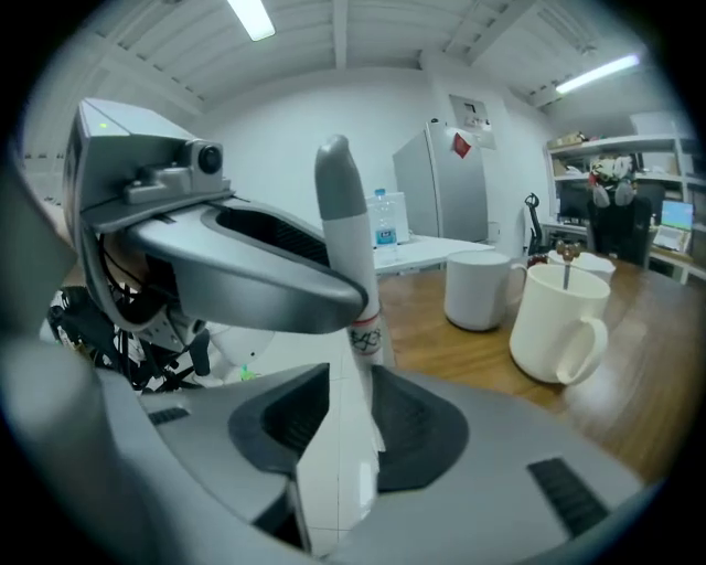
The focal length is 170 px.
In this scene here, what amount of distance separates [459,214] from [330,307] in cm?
125.6

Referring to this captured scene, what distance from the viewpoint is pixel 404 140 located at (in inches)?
50.92

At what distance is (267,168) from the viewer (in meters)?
1.340

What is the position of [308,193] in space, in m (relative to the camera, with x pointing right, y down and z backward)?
(-0.418, -0.812, -1.437)

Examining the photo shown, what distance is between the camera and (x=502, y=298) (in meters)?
0.160

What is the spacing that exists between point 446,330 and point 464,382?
3.33 inches

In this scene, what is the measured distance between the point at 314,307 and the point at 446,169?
1251 millimetres

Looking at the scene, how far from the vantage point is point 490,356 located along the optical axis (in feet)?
0.458

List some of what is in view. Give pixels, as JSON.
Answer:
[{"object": "white shaft", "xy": [362, 322]}]

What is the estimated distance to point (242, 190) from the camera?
1.390 metres

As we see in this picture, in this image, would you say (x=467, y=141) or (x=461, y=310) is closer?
(x=461, y=310)

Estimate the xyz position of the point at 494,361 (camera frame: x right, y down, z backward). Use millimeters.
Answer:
(149, 86, -132)

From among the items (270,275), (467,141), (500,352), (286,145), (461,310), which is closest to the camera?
(270,275)

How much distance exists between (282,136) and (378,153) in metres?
0.953

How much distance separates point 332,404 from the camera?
81.0 centimetres

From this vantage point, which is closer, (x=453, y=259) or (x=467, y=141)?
(x=453, y=259)

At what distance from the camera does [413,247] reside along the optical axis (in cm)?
69.9

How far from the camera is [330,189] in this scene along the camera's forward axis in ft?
0.257
